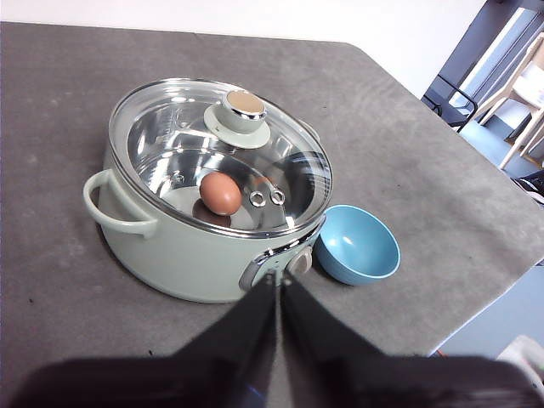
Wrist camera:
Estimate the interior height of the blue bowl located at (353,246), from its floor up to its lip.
5.2 centimetres.
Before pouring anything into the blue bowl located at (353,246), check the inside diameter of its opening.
11.5 centimetres.
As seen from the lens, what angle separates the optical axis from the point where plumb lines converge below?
48 degrees.
